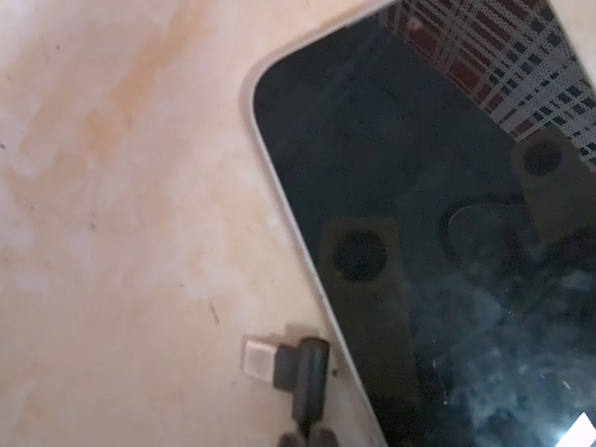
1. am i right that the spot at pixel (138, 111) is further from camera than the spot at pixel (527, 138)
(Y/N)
Y.
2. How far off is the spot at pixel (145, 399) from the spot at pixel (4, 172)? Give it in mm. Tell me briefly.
That's roughly 70 mm.
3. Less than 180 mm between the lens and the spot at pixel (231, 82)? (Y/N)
Y.
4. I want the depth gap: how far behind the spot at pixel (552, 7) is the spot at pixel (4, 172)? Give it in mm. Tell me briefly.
About 21 mm further away.
